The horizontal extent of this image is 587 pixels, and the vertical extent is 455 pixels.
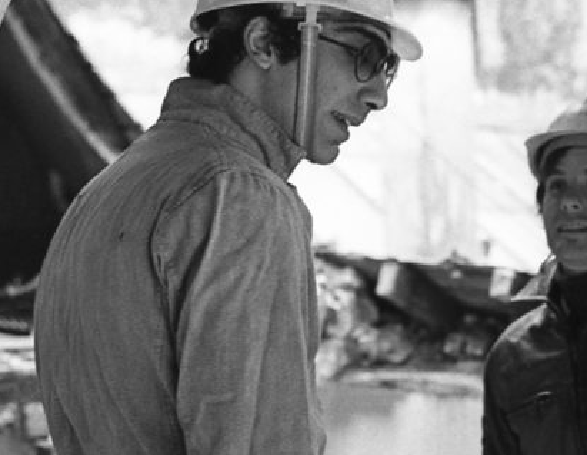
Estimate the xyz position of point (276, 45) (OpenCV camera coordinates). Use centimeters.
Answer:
(-2, -24, 178)

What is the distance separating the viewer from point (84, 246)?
5.56 feet

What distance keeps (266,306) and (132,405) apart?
0.21m

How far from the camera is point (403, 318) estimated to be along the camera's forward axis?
19.3 ft

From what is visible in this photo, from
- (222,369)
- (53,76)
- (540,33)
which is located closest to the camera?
(222,369)

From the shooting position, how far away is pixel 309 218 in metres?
1.69

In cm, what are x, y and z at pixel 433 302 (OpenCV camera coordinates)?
(59, 32, 568)

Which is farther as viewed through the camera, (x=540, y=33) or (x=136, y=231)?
(x=540, y=33)

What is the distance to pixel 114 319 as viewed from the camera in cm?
163

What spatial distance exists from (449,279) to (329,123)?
12.1ft

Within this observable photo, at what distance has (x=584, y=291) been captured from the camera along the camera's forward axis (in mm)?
2513

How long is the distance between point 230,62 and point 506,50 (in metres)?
15.0

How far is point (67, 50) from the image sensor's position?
21.7 feet

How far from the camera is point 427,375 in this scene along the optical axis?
18.5ft

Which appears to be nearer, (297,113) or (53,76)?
(297,113)

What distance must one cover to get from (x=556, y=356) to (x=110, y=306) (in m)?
1.12

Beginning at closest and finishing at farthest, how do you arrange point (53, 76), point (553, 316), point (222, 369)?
point (222, 369)
point (553, 316)
point (53, 76)

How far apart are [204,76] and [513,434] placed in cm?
109

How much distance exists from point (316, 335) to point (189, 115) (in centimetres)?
33

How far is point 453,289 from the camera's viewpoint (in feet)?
18.1

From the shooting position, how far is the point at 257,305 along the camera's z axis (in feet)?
5.11

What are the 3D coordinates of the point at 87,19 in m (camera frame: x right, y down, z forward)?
(-2.20, -2.22, 14.67)
